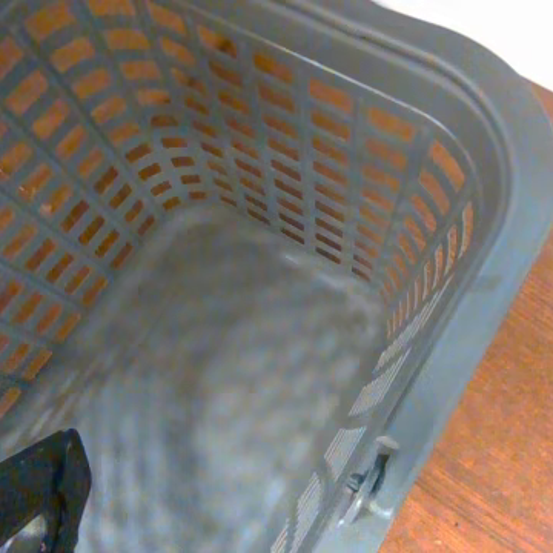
(1) Before approaching the grey basket at [60, 117], how far must I move horizontally and vertically to be lined up? Reply in plain English.
Solution: The move is 7.4 in to the left and 0.9 in up.
(2) After going 23 in forward, am I still short of the grey basket at [60, 117]? True or false?
Solution: False
